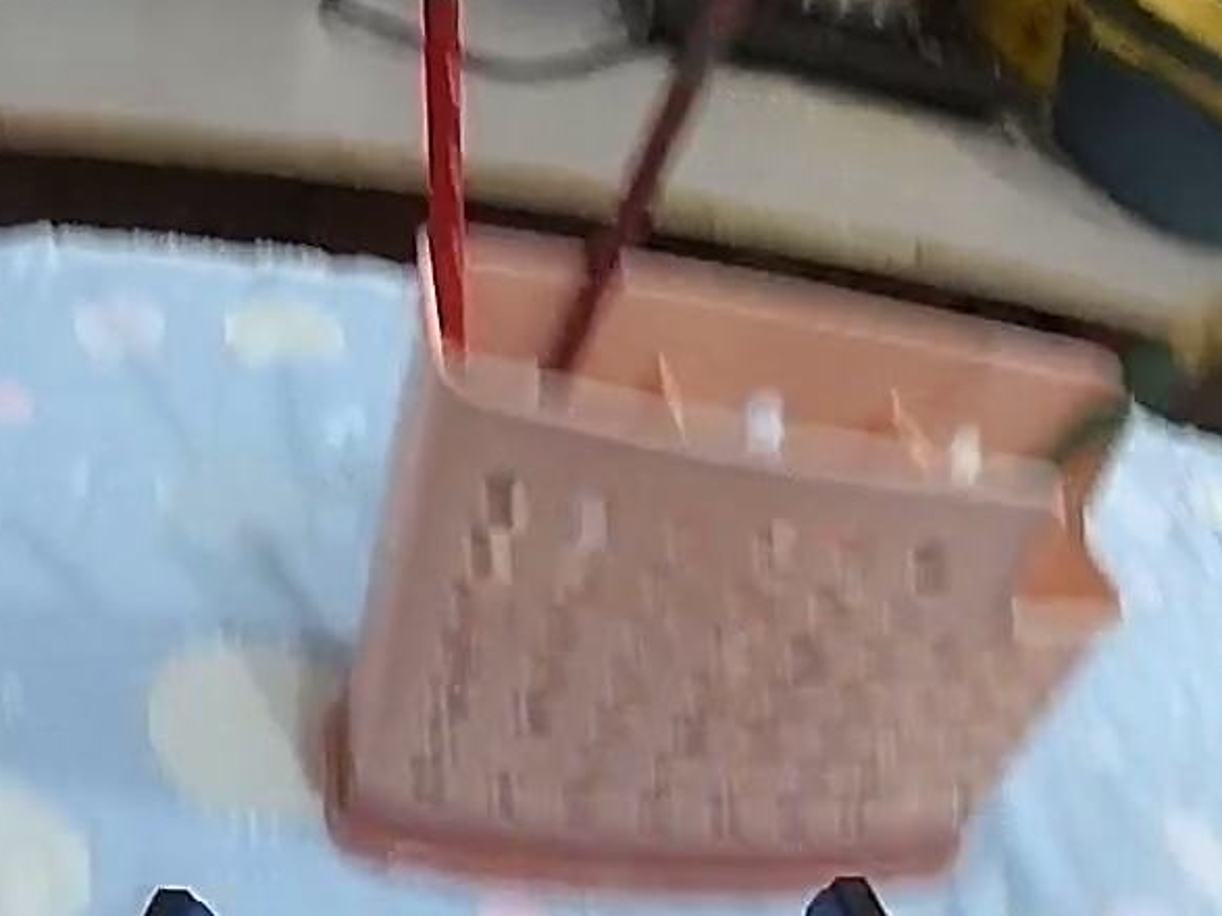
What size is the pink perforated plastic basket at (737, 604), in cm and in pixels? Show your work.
Real span ~ 15.7 cm
Edge pixels: (685, 888), (793, 281)
Span in pixels = sqrt((793 - 685)**2 + (888 - 281)**2) = 617 px
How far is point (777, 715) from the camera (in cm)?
29.2
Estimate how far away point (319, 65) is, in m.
0.662
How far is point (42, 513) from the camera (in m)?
0.382
